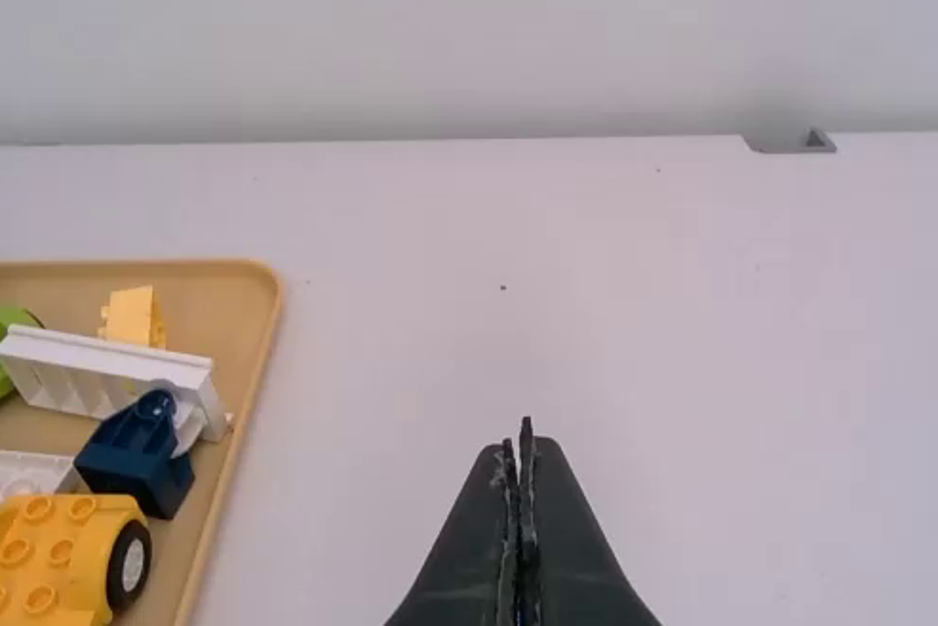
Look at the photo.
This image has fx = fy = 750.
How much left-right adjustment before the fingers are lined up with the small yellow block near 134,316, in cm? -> Left: 17.5 cm
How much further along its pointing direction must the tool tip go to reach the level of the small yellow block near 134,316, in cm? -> Around 22.4 cm
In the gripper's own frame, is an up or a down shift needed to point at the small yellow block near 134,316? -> Down
